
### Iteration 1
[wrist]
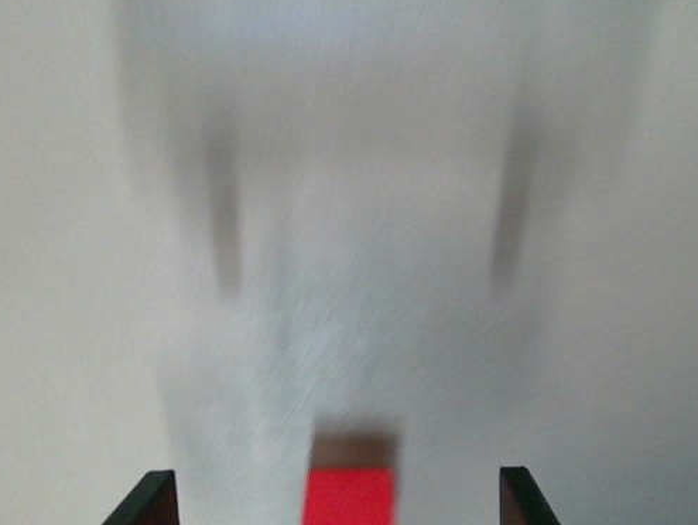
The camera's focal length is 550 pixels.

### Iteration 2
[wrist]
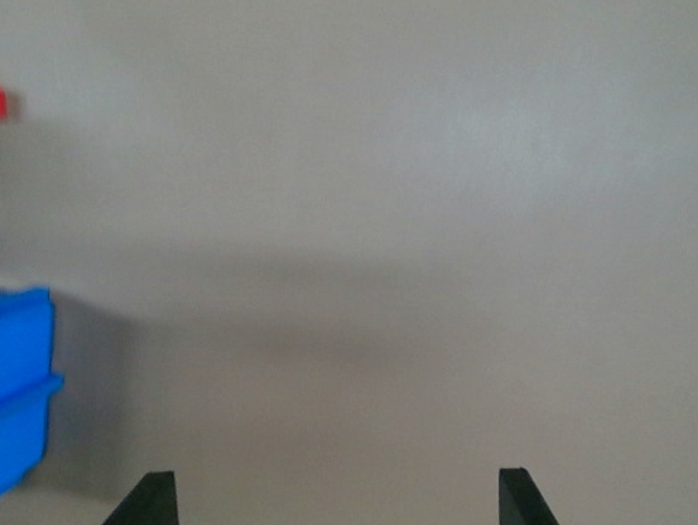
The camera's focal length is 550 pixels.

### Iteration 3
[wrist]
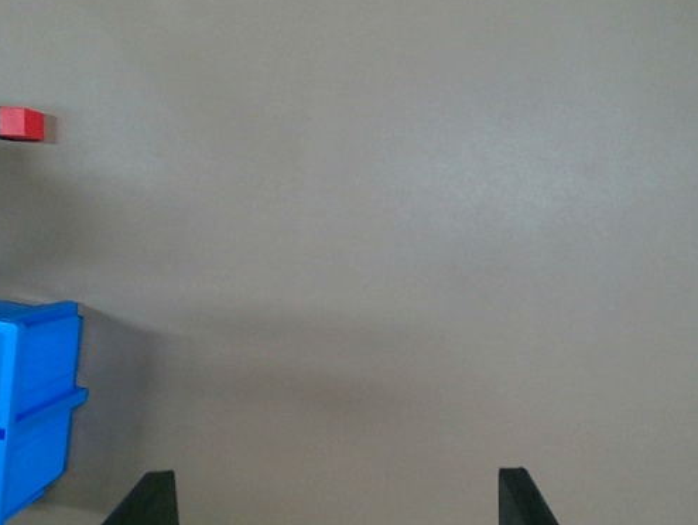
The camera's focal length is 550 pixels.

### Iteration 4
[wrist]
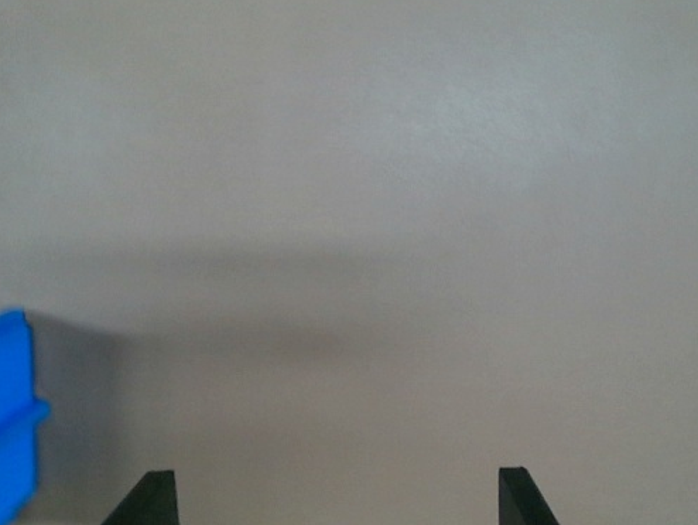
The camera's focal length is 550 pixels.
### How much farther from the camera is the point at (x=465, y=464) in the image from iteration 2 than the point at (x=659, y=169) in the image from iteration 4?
8.8 cm.

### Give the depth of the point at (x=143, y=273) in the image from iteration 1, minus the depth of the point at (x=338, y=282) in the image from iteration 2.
-48.4 cm.

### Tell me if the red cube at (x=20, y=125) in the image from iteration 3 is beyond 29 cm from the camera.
Yes.

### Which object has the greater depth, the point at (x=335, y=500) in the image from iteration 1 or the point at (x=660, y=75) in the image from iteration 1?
The point at (x=335, y=500) in the image from iteration 1.

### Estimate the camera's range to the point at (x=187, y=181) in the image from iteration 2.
68.1 cm.

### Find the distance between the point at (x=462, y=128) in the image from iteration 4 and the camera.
59.6 cm.

